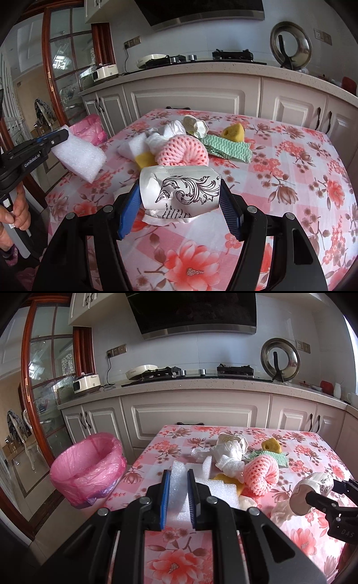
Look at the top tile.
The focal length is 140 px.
How far back from the lens is the crumpled paper cup near (181, 190)? -> 10.1 cm.
Work out which of the spot at pixel (195, 36) and the spot at pixel (141, 247) is closer to the camera. -> The spot at pixel (141, 247).
distance camera the spot at pixel (129, 241) -> 17.0 cm.
Looking at this photo, what's the depth of the spot at pixel (281, 169)? -> 23.9 cm.
Please give distance of the spot at pixel (242, 222) from the crumpled paper cup near (181, 190). -> 5.1 cm.
